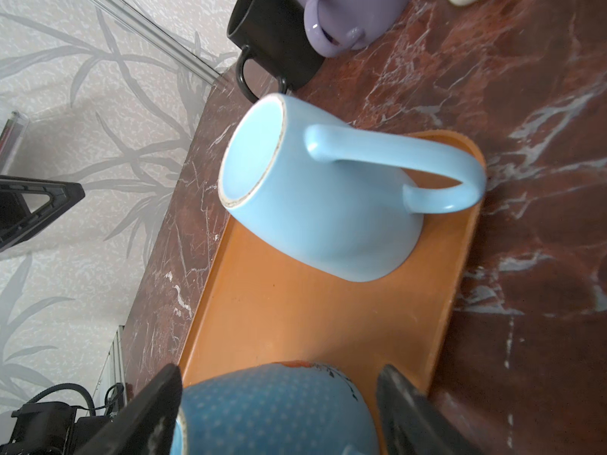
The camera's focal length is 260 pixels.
<question>Which one's nearer to the gripper jaws — the black mug seen at (x=265, y=29) or the orange tray seen at (x=277, y=310)?</question>
<answer>the orange tray</answer>
<question>What is the forward (approach-axis) distance from the jaw tips to the plain light blue mug seen at (x=315, y=185)?</question>
<answer>1.8 in</answer>
<question>Does the extended centerline of the gripper come within 0.9 in of the plain light blue mug seen at (x=315, y=185)? Write 1 for yes and 0 for no.</question>
<answer>0</answer>
